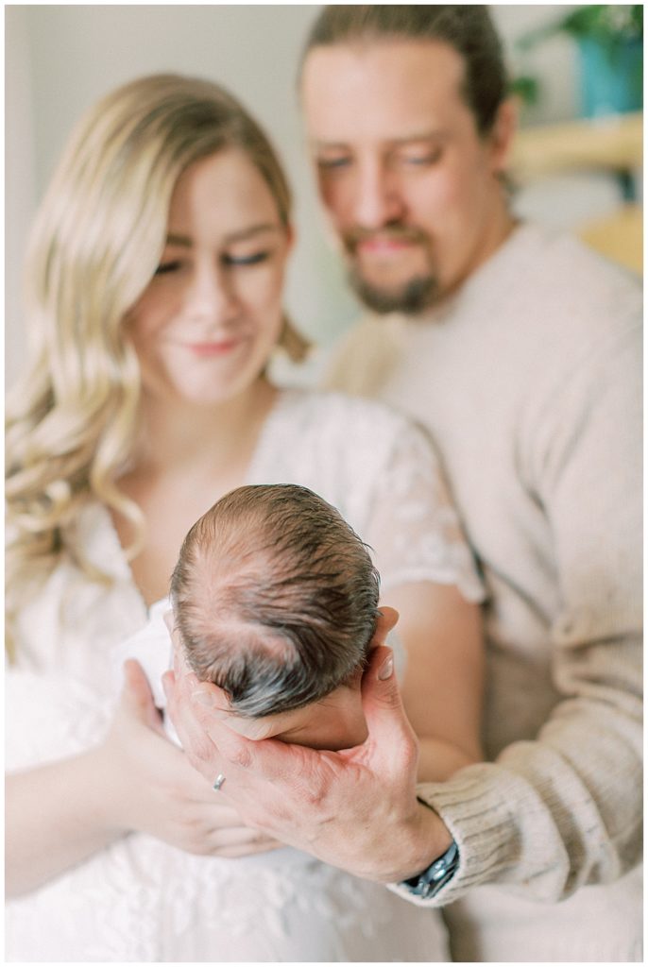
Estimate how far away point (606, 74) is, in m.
1.268
